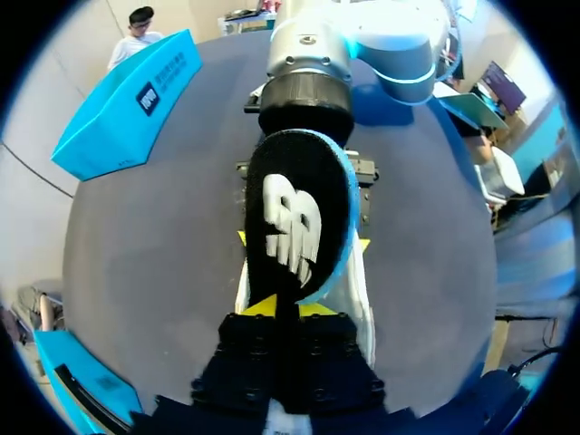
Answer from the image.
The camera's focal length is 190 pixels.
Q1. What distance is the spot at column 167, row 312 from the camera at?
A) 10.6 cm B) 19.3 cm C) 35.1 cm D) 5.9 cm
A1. B

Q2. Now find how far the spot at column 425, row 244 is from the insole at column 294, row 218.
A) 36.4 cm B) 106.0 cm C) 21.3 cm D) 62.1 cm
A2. C

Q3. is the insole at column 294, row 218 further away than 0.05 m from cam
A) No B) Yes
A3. B

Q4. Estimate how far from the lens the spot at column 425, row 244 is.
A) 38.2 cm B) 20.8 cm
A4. B

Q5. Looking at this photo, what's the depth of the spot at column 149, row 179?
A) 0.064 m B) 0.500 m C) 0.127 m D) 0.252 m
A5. D

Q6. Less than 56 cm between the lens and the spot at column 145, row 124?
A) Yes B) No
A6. A

